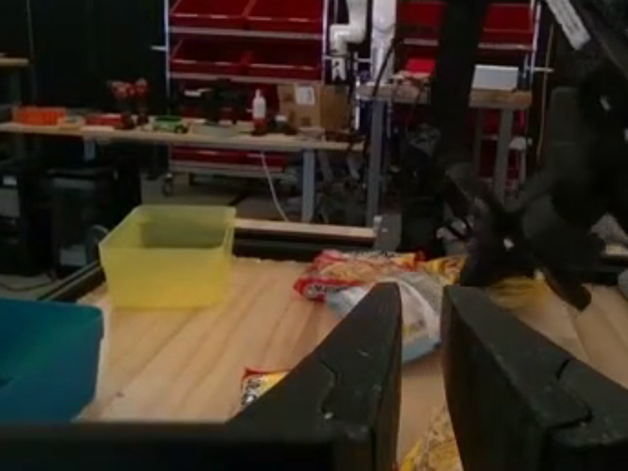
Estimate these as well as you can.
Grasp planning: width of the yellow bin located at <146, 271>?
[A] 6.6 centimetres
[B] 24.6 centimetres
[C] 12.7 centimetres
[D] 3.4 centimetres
C
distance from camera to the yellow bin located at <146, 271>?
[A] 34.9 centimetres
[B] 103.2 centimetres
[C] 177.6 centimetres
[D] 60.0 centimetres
D
